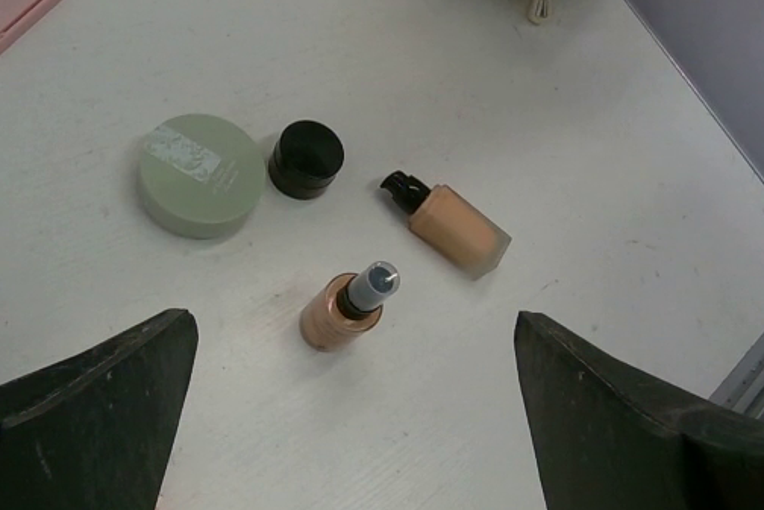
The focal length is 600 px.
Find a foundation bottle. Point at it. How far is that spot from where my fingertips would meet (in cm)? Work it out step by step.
Where the fingertips would meet: at (352, 324), depth ≈ 14.9 cm
Foundation bottle: at (461, 232), depth ≈ 42.3 cm
Ahead = object depth - fingertip depth = 42.3 - 14.9 = 27.4 cm
Right of the fingertips ≈ 6.8 cm
Down from the fingertips ≈ -3.4 cm
Distance = √(ahead² + right² + down²) = √(27.4² + 6.8² + (-3.4)²) = 28.4 cm
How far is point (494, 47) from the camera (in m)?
0.554
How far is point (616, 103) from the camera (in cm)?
59.5
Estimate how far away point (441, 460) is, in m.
0.387
